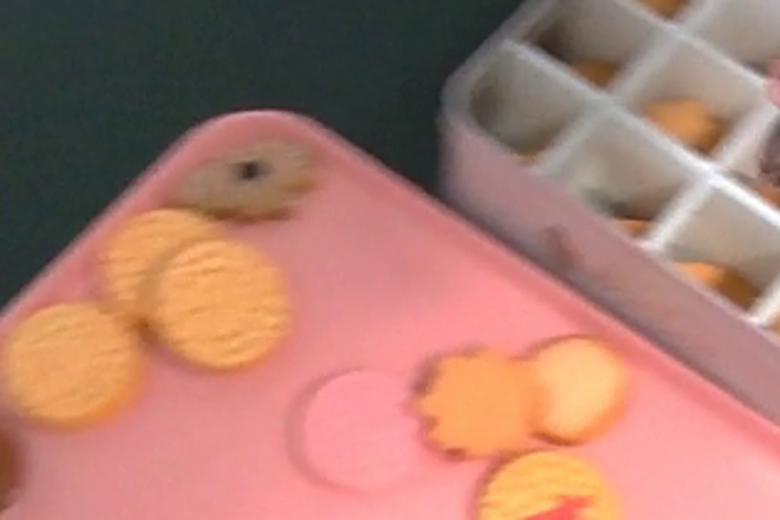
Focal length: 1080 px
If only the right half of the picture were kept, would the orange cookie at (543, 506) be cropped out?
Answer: no
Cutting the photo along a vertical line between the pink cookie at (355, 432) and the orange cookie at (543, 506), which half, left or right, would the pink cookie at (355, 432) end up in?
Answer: left
